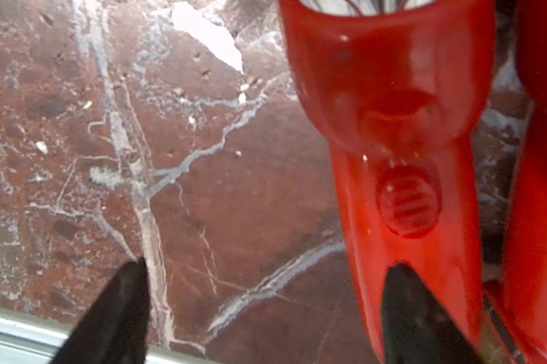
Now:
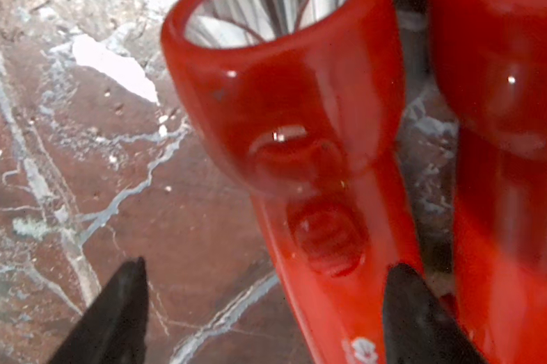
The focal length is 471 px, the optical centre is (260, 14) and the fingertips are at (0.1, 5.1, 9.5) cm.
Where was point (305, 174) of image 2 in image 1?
[398, 138]
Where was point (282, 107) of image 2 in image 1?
[385, 75]
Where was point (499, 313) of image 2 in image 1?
out of view
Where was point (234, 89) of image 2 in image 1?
[344, 52]
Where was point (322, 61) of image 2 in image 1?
[428, 38]
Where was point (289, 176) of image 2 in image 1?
[381, 139]
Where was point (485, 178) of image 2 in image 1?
out of view
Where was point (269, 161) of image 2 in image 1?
[372, 120]
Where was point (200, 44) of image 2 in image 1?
[316, 10]
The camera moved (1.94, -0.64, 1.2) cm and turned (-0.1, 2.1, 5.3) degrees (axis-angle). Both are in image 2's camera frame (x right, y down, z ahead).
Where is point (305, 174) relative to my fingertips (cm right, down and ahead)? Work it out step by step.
Same point in image 1: (398, 138)
Lens distortion: small
Without the rotation = (398, 138) rotated by (0.1, -2.1, -5.3) degrees = (390, 124)
Disparity in x = 390 − 305 = 85 px
Pixels from centre = 390 − 260 = 130 px
Depth = (focal length × move right − pixels from centre × move ahead) / disparity = (471 × 1.94 − 130 × 1.2) / 85 = (913.74 − 156) / 85 = 757.74 / 85 = 8.9 cm
Right of the camera ≈ 0.9 cm
Down from the camera ≈ 2.8 cm
Offset = (right, down, depth) − fingertips = (0.9, 2.8, 8.9) − (0.1, 5.1, 9.5) = (0.8, -2.3, -0.6) cm
Between the fingers? no
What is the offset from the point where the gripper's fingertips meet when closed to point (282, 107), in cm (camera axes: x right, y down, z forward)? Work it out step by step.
Same point in image 1: (385, 75)
Lens distortion: small
Without the rotation = (385, 75) rotated by (0.1, -2.1, -5.3) degrees = (372, 63)
Disparity in x = 372 − 282 = 90 px
Pixels from centre = 372 − 260 = 112 px
Depth = (focal length × move right − pixels from centre × move ahead) / disparity = (471 × 1.94 − 112 × 1.2) / 90 = (913.74 − 134.4) / 90 = 779.34 / 90 = 8.7 cm
Right of the camera = (x − centre x) × depth / focal length = (282 − 260) × 8.7 / 471 = 0.4 cm
Down from the camera = (y − centre y) × depth / focal length = (107 − 14) × 8.7 / 471 = 1.7 cm
Offset = (right, down, depth) − fingertips = (0.4, 1.7, 8.7) − (0.1, 5.1, 9.5) = (0.3, -3.4, -0.8) cm
Between the fingers? no
